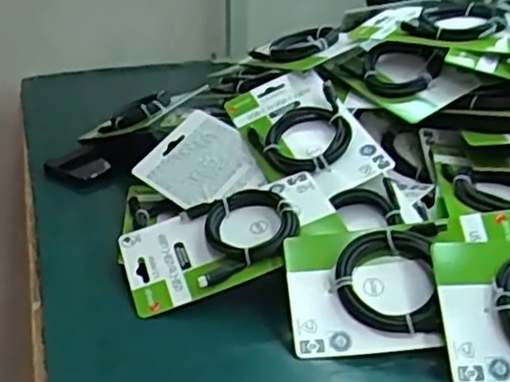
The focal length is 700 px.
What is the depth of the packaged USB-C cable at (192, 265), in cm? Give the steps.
Opposite edges: (118, 258), (322, 191)
Physical size ≈ 17.9 cm
Size in pixels = √((322 - 118)² + (258 - 191)²) = 215 px
Distance = focal length · physical size / size in pixels = 700 · 17.9 / 215 = 58.3 cm
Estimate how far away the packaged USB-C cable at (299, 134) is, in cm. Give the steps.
Opposite edges: (274, 78), (343, 191)
Physical size ≈ 12.6 cm
Size in pixels = √((343 - 274)² + (191 - 78)²) = 132 px
Distance = focal length · physical size / size in pixels = 700 · 12.6 / 132 = 66.8 cm
